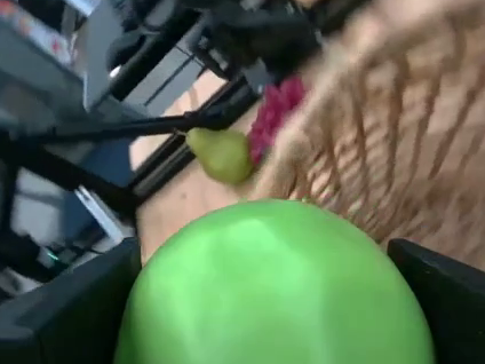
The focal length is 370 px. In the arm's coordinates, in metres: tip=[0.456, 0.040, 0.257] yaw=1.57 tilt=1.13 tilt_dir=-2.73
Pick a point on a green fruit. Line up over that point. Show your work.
Green fruit: at (271, 295)
Going straight down, the gripper lands at: (270, 252)
Gap right in the picture ≈ 0.018 m
Gap up in the picture ≈ -0.024 m
Picture right, in the arm's axes = (cos(yaw), sin(yaw)) = (cos(1.57), sin(1.57)) = (0.001, 1.000)
Picture up, in the arm's axes = (-sin(yaw), cos(yaw)) = (-1.000, 0.001)
Move = gap right · picture right + gap up · picture up = 0.018 · (0.001, 1.000) + (-0.024) · (-1.000, 0.001) = (0.024, 0.018) m
Goal = tip + move = (0.456, 0.040) + (0.024, 0.018) = (0.480, 0.058) m
Length of the move = √(0.024² + 0.018²) = 0.030 m
Already lined up (within 0.02 m)? 0.030 ≥ 0.02, so no
